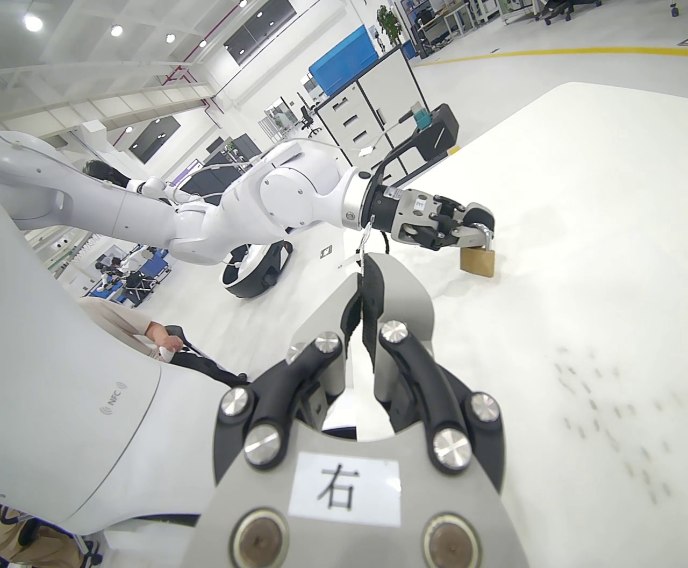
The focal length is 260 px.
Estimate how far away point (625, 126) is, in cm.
33.5
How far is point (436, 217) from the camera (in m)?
0.292
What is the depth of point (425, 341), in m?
0.094
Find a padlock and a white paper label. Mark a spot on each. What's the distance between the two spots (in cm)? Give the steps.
Padlock: pixel (476, 261), depth ≈ 32.2 cm
White paper label: pixel (333, 488), depth ≈ 5.2 cm
Gap in the image plane ≈ 17.4 cm
Depth gap = 32.2 − 5.2 = 27.0 cm
Total distance = √(gap in the image plane² + depth gap²) = √(17.4² + 27.0²) = 32.1 cm
